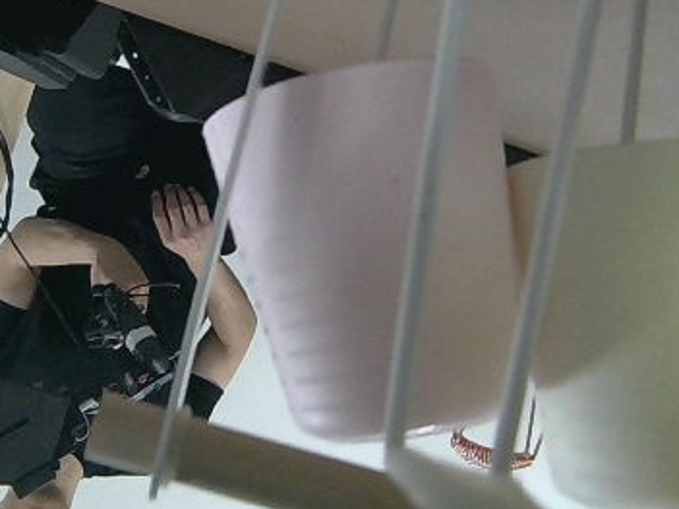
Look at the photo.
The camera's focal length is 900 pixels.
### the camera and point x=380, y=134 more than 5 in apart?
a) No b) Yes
b)

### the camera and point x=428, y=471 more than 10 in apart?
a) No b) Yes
a)

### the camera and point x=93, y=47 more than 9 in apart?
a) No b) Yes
b)

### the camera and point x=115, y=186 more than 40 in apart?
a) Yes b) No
a)

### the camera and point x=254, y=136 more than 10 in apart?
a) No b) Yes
a)

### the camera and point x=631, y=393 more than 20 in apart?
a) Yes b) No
b)

